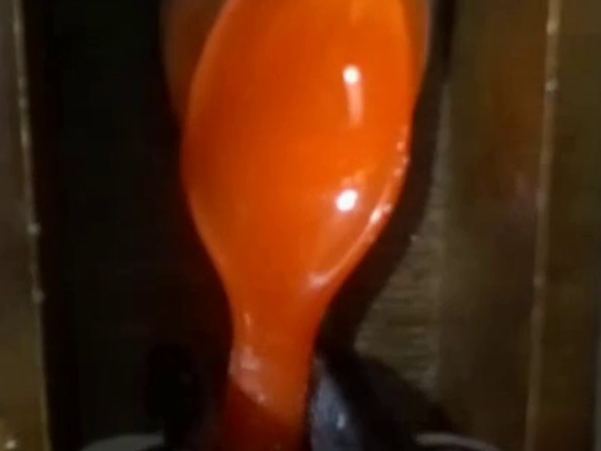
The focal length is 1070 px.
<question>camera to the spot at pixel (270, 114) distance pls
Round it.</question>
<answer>Close to 6 in.</answer>
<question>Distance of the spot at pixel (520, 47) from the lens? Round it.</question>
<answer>Roughly 6 in.</answer>
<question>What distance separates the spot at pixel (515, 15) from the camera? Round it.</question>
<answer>It's about 6 in away.</answer>
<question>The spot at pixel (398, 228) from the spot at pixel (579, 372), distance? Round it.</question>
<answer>Just about 2 in.</answer>
